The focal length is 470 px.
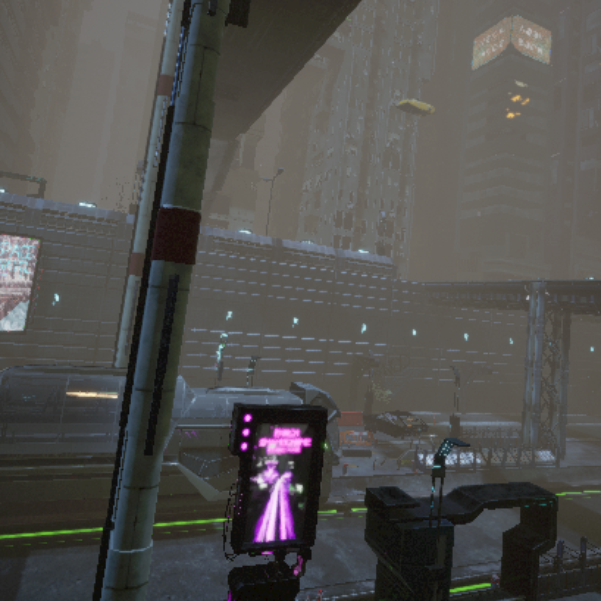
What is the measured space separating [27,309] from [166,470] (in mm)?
19398

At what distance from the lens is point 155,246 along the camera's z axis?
9535 mm

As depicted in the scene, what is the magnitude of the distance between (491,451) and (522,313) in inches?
968

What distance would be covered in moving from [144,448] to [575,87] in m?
83.9

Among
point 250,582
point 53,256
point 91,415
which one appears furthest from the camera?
point 53,256

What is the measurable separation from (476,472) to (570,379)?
3042cm

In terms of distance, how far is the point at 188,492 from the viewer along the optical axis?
1992 centimetres

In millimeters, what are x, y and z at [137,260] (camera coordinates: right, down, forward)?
(-7700, -2020, 22593)

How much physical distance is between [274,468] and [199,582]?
8334 millimetres

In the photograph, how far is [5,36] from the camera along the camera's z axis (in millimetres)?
45933

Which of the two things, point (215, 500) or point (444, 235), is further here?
point (444, 235)

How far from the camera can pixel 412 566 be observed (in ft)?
40.0

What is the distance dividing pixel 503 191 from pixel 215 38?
6794 cm

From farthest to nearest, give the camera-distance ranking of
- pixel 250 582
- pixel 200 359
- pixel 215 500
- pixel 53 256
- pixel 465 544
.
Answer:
pixel 200 359 → pixel 53 256 → pixel 465 544 → pixel 215 500 → pixel 250 582

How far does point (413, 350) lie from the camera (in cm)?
4438

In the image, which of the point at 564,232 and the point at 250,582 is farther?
the point at 564,232

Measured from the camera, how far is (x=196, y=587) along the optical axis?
16985mm

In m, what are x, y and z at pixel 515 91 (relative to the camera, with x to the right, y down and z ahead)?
(33.13, -32.32, 68.07)

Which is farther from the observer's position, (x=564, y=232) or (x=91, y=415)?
(x=564, y=232)

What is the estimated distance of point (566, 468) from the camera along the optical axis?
31670 millimetres

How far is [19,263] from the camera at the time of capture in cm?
3253

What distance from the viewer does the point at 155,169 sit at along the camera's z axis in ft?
74.5

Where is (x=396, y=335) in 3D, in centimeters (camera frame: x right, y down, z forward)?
(896, 302, 4389)
